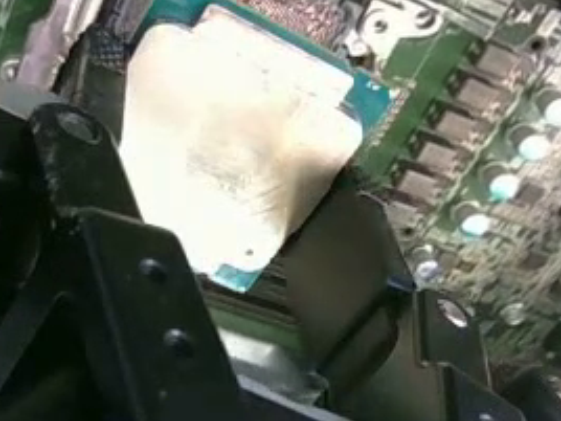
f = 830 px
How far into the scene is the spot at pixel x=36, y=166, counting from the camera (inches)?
3.9 inches.
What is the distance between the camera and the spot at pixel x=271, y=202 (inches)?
6.0 inches.
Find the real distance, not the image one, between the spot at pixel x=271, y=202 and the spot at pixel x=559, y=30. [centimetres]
11.7 centimetres.
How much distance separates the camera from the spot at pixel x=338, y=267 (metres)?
0.141 metres.
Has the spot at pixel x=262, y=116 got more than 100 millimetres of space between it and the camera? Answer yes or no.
Yes.
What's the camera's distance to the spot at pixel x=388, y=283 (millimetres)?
127 millimetres.
